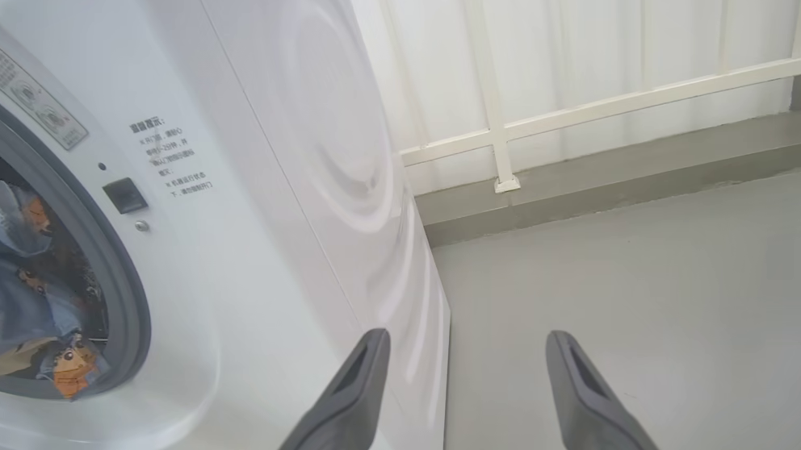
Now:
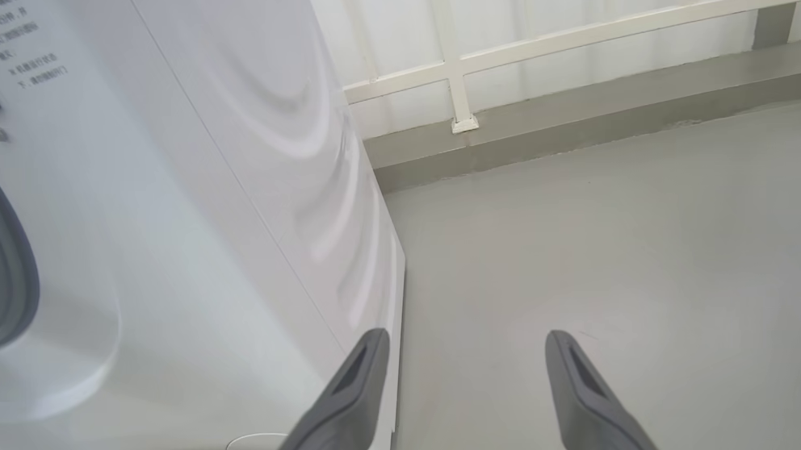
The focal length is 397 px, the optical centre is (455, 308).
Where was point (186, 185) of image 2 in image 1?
[292, 271]
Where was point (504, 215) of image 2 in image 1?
[545, 272]
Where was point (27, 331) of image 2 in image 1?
[131, 380]
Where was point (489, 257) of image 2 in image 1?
[531, 313]
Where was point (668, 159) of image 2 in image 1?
[708, 219]
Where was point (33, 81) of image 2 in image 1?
[183, 191]
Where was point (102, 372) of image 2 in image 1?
[191, 418]
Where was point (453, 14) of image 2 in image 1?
[499, 88]
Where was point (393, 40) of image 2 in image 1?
[443, 111]
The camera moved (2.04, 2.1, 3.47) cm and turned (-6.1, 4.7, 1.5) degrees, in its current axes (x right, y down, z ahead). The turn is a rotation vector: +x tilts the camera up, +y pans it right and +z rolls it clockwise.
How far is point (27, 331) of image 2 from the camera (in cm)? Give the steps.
Match in image 1: (131, 380)
Lens distortion: too large to triangulate
Depth by eye ~ 32.6 cm
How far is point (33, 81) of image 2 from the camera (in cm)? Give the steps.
Match in image 1: (183, 191)
Lens distortion: too large to triangulate
Depth by eye ~ 18.7 cm
